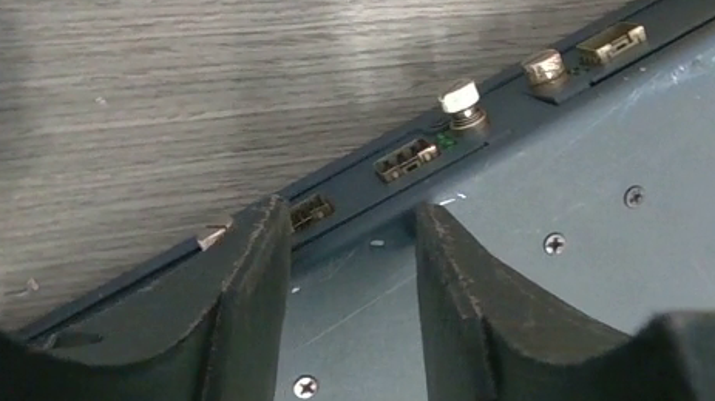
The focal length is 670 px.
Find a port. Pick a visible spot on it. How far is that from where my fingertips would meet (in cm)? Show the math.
Where the fingertips would meet: at (348, 206), depth ≈ 14.9 cm
Port: at (406, 159), depth ≈ 16.6 cm
Forward = object depth − fingertip depth = 16.6 − 14.9 = 1.7 cm
Right of the fingertips ≈ 1.4 cm
Down from the fingertips ≈ -1.0 cm
Distance = √(forward² + right² + down²) = √(1.7² + 1.4² + (-1.0)²) = 2.4 cm
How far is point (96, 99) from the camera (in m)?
0.171
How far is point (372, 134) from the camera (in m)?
0.189
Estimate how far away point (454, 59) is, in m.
0.190
